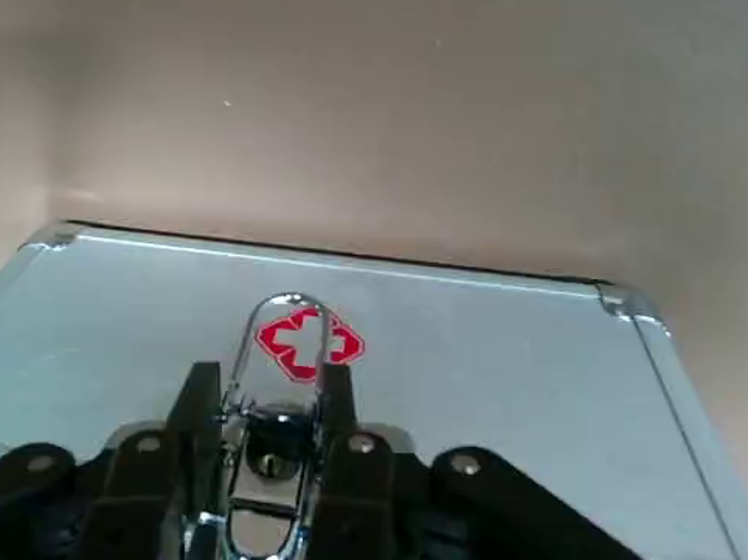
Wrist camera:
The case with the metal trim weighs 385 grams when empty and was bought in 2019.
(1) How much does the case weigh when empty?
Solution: 385 grams
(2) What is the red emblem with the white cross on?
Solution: It is on the pale lid of a case with metal edges.
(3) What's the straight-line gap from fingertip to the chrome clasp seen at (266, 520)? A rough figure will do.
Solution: about 30 mm
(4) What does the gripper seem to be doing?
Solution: Working the latch on a case
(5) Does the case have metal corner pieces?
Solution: Yes, shiny metal pieces cover its corners.
